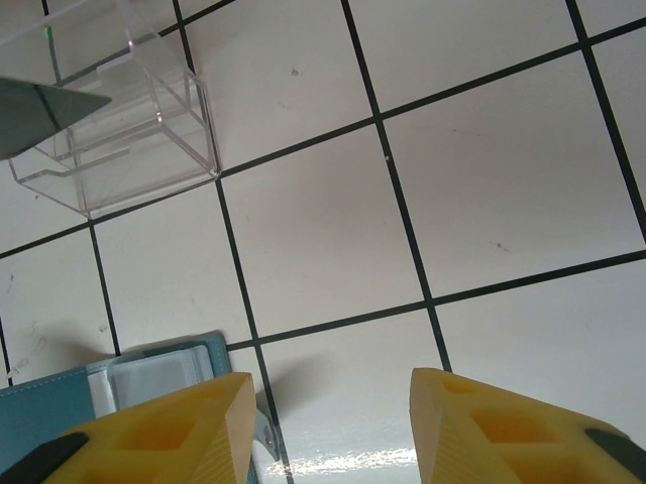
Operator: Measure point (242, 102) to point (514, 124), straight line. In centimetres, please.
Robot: around 14.8 cm
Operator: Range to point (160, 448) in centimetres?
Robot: around 7.2 cm
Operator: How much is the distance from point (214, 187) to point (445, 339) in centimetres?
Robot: around 15.5 cm
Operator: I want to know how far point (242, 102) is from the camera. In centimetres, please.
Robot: around 23.3 cm
